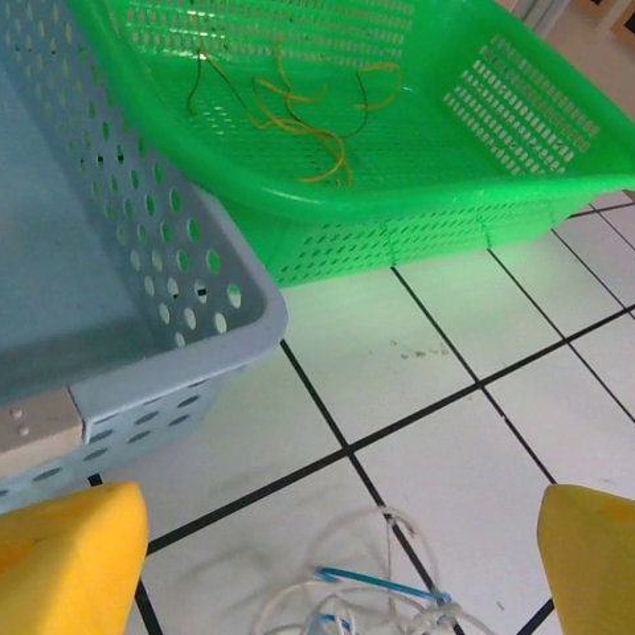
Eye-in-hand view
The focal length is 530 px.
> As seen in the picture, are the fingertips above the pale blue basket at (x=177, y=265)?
no
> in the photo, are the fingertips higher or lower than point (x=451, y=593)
higher
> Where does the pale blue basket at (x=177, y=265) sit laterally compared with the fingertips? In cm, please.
left by 6.0 cm
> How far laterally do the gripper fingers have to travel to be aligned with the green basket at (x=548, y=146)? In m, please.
right by 0.171 m
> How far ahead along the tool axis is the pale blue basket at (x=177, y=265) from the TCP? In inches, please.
around 4.4 in
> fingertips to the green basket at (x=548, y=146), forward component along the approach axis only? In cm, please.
around 37.3 cm
